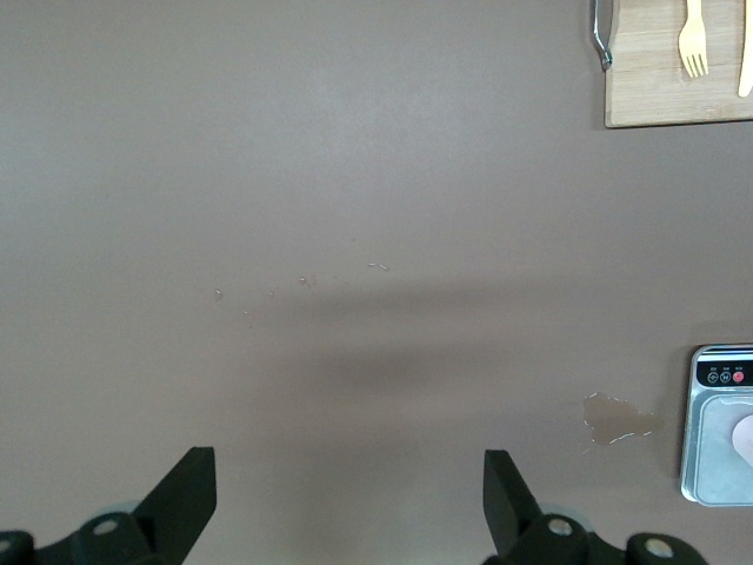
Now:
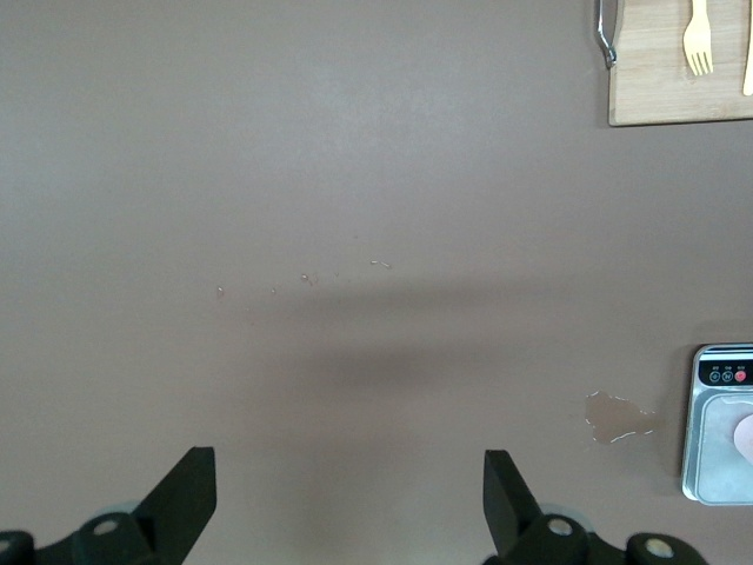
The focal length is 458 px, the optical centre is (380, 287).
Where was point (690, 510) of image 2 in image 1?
[689, 510]
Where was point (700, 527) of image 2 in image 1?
[700, 529]
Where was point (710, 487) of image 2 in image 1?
[708, 488]
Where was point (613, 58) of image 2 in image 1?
[609, 60]
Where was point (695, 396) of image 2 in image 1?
[694, 396]
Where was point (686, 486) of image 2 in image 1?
[685, 487]
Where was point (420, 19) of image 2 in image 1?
[416, 22]
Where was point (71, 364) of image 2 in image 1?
[69, 367]
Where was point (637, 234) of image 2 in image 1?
[634, 236]
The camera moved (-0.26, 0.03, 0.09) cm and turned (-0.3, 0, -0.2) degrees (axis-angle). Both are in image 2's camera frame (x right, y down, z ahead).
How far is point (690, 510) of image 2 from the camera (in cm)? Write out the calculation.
Same point in image 1: (689, 510)
Lens distortion: small
Corrected for the turn = (689, 510) rotated by (0.3, 0, 0.2) degrees = (687, 508)
Parallax in x = 687 - 690 = -3 px, too small to triangulate
Depth by eye ≈ 58.8 cm
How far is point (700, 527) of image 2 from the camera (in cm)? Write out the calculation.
Same point in image 1: (700, 529)
Lens distortion: small
Corrected for the turn = (700, 529) rotated by (0.3, 0, 0.2) degrees = (698, 527)
Parallax in x = 698 - 700 = -2 px, too small to triangulate
Depth by eye ≈ 59.3 cm
